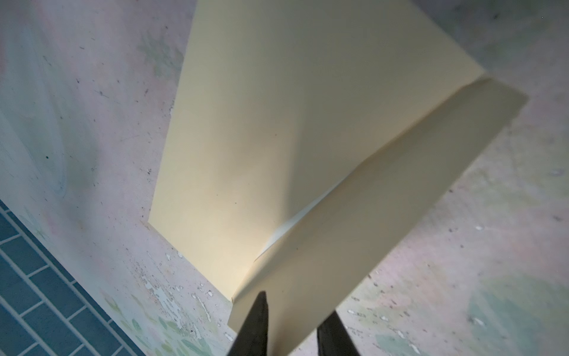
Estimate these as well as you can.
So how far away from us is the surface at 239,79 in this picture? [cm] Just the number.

9.8

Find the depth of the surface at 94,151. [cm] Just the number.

18.5

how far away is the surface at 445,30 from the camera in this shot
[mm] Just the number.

64

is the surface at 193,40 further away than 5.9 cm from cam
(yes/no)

yes

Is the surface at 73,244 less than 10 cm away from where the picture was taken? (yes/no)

no

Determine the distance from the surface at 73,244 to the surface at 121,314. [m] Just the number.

0.168

